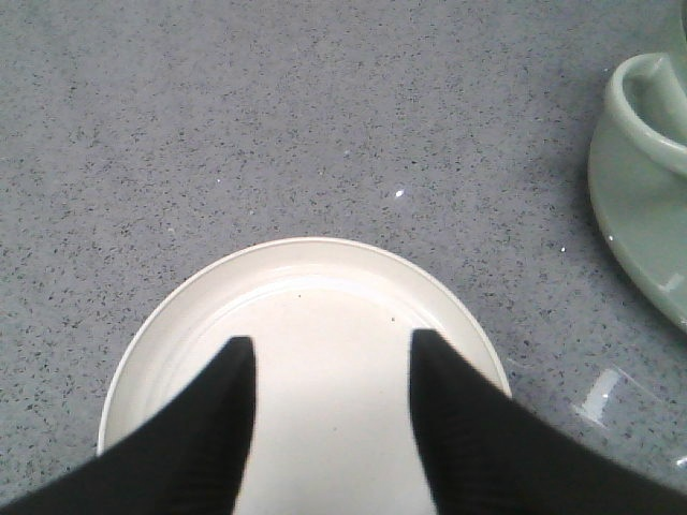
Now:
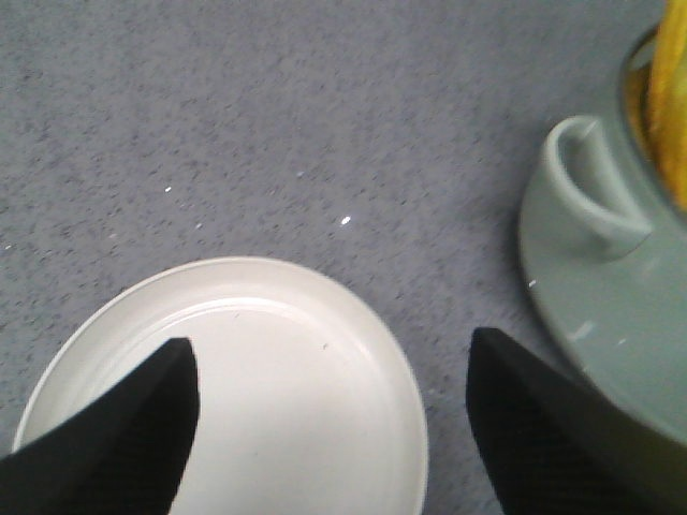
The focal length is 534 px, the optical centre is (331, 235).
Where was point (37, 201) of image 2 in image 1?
[94, 203]
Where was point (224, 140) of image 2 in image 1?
[269, 126]
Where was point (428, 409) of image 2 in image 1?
[511, 375]
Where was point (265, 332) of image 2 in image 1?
[330, 310]
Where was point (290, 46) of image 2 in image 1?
[324, 28]
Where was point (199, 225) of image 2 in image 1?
[252, 212]
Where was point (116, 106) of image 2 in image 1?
[160, 106]
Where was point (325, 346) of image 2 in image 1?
[393, 318]
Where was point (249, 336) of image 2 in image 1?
[314, 316]
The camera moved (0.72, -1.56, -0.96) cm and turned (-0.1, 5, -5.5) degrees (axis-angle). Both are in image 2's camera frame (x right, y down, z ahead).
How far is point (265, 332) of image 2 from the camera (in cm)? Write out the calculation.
In image 1: (330, 310)
Lens distortion: small
Corrected for the turn = (330, 310) rotated by (0.1, -5, 5.5) degrees = (276, 307)
Disparity in y = 307 − 332 = -25 px
Pixels from centre = 307 − 235 = 72 px
Depth = (focal length × move down − pixels from centre × move ahead) / disparity = (534 × (-1.56) − 72 × (-0.96)) / (-25) = (-833.04 − (-69.12)) / (-25) = -763.92 / (-25) = 30.6 cm
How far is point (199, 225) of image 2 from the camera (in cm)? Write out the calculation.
In image 1: (252, 212)
Lens distortion: small
Corrected for the turn = (252, 212) rotated by (0.1, -5, 5.5) degrees = (206, 201)
Disparity in y = 201 − 225 = -24 px
Pixels from centre = 201 − 235 = -34 px
Depth = (focal length × move down − pixels from centre × move ahead) / disparity = (534 × (-1.56) − (-34) × (-0.96)) / (-24) = (-833.04 − 32.64) / (-24) = -865.68 / (-24) = 36.1 cm
